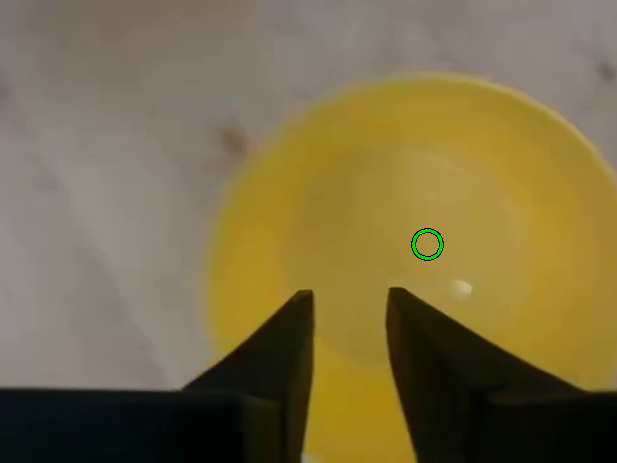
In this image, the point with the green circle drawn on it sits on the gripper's right.
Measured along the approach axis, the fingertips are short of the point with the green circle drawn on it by 46 millimetres.
